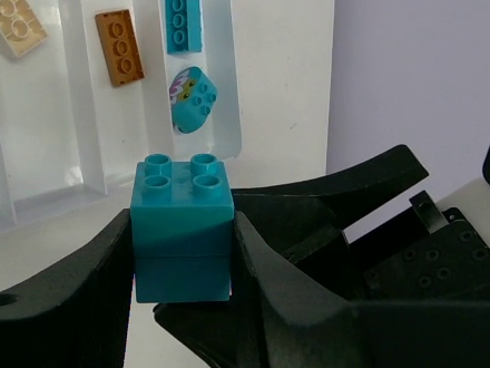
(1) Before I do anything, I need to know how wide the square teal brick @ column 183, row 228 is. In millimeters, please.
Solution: 31 millimeters
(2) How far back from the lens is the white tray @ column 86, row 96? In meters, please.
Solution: 0.367 meters
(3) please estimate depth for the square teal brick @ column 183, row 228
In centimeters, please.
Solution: 13.3 centimeters
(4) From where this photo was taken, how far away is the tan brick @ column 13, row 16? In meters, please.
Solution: 0.305 meters
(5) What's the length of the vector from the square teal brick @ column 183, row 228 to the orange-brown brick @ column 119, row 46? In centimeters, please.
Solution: 29.8 centimeters
